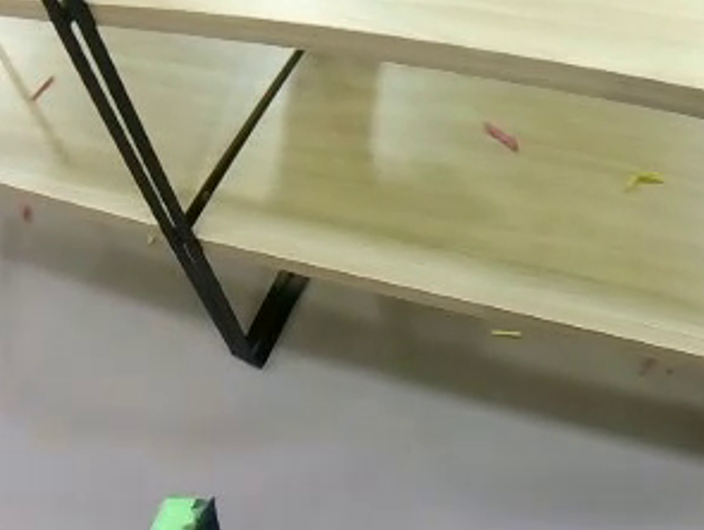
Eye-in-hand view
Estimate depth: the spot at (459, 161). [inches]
The depth is 21 in.

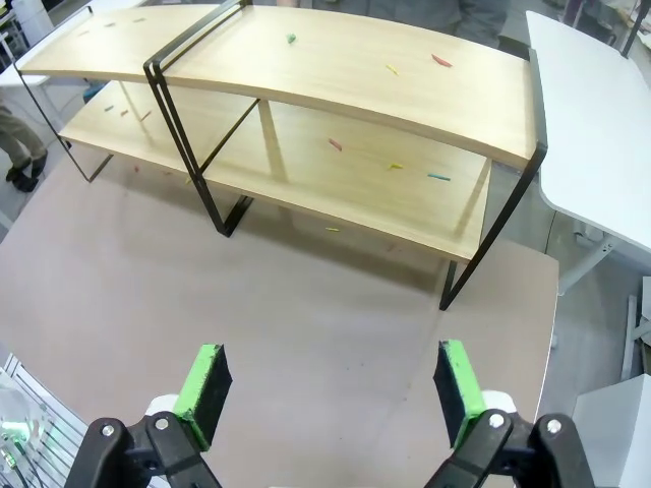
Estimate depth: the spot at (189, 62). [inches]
The depth is 14 in.

